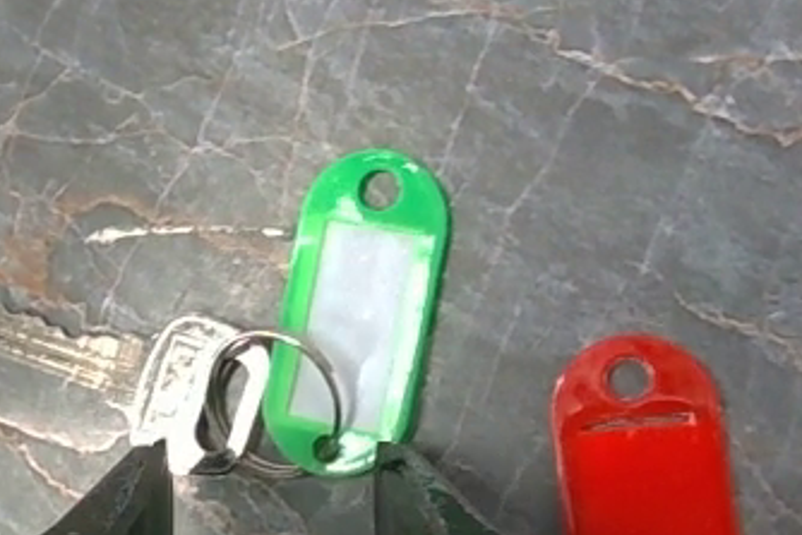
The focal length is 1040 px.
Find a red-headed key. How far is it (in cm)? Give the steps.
Position in the image: (644, 483)
Edge pixels: (563, 497), (728, 477)
Apparent size = √((728 - 563)² + (497 - 477)²) = 166 px
Real size ≈ 2.2 cm
Distance from the camera = focal length · real size / apparent size = 1040 · 2.2 / 166 = 13.8 cm
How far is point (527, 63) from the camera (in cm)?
15.0
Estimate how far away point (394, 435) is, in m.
0.152
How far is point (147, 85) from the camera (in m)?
0.167
